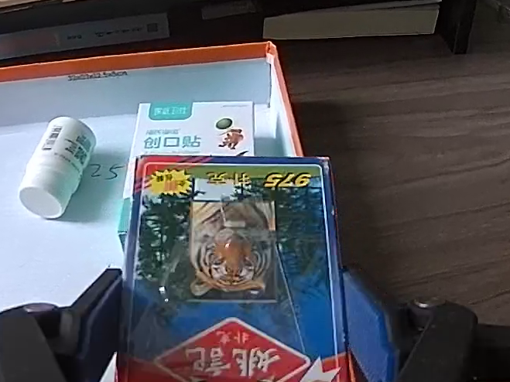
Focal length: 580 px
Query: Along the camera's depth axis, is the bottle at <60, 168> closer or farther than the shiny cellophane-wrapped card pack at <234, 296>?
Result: farther
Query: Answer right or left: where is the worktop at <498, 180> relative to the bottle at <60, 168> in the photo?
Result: right
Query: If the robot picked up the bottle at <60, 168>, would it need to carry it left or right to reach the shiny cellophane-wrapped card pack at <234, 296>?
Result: right
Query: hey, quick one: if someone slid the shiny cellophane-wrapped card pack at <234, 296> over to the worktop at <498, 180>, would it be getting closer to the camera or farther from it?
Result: farther
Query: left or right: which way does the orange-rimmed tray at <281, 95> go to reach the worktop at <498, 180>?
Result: right
